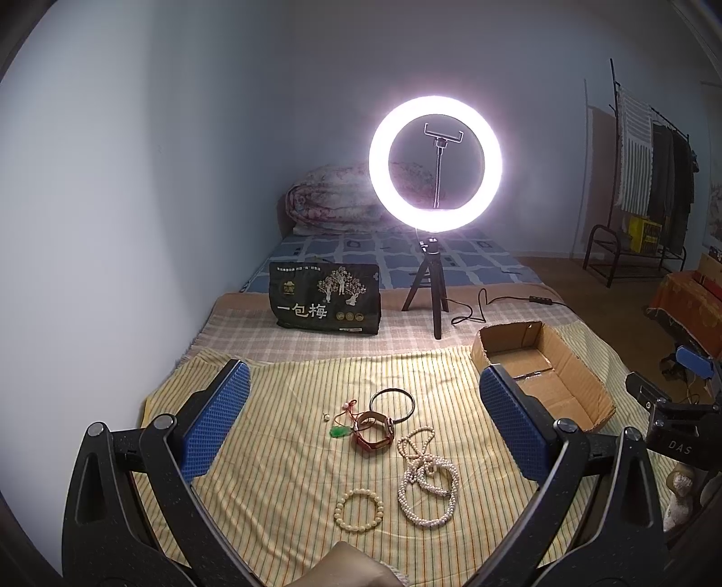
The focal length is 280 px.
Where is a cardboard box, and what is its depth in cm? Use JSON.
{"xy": [532, 353], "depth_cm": 47.4}
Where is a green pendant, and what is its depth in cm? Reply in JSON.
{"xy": [337, 430], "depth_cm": 36.5}
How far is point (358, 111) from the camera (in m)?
1.443
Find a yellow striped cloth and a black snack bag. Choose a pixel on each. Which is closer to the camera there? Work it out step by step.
Yellow striped cloth: pixel (274, 484), depth ~ 28.1 cm
Black snack bag: pixel (312, 296), depth ~ 57.4 cm
Depths: 28.1 < 57.4
Closer to the camera: yellow striped cloth
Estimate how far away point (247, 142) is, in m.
0.832
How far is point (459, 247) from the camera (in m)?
1.129
